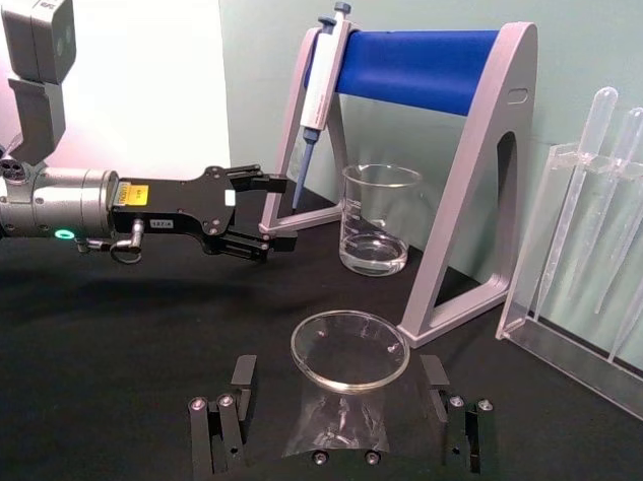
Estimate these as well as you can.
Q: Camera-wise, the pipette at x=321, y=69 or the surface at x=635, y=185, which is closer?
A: the surface at x=635, y=185
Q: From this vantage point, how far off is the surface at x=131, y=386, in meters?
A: 0.31 m
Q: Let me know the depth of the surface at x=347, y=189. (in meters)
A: 0.46 m
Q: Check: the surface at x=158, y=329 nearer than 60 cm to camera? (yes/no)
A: yes
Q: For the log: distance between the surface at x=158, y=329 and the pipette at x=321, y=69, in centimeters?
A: 32 cm
